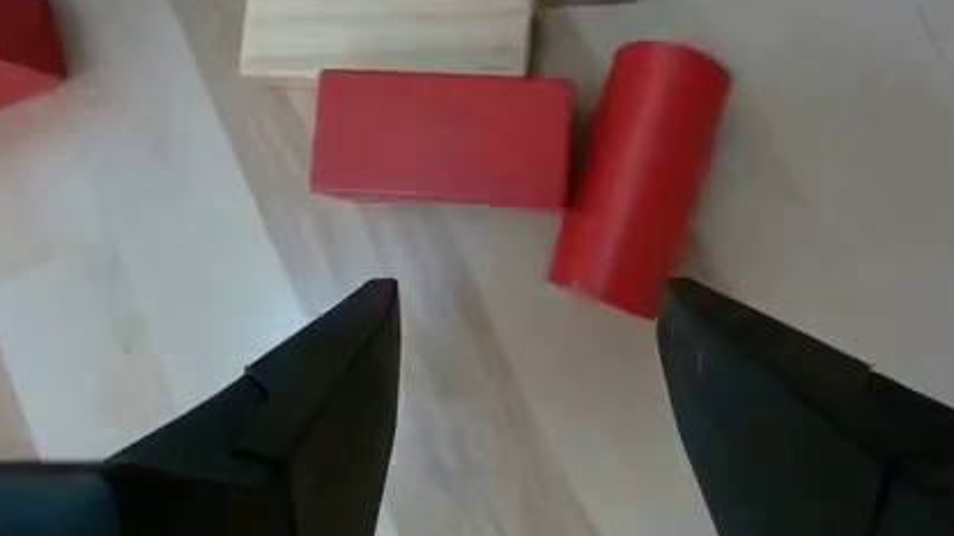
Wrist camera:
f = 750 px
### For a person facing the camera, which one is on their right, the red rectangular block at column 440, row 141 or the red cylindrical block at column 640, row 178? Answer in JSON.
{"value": "the red rectangular block"}

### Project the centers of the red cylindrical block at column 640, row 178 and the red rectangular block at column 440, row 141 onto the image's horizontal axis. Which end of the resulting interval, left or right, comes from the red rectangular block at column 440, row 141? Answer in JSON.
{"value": "left"}

